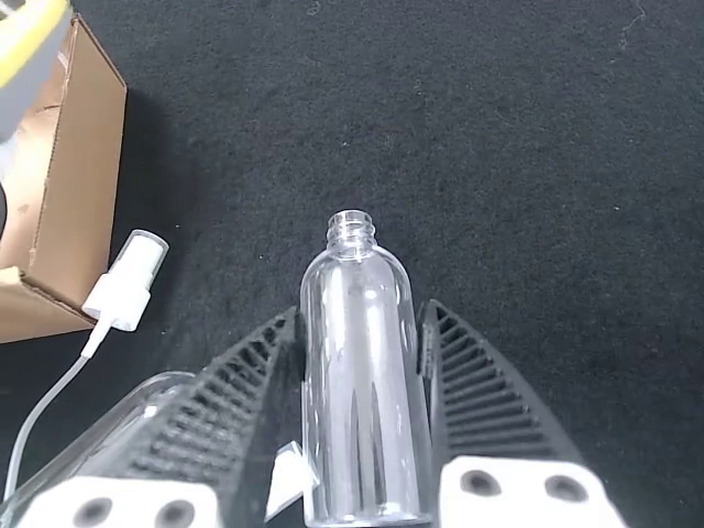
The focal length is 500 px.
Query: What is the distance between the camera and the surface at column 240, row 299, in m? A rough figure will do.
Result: 0.22 m.
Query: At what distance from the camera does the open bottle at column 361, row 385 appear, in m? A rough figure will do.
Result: 0.14 m.
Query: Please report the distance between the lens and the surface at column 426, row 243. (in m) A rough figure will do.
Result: 0.22 m.
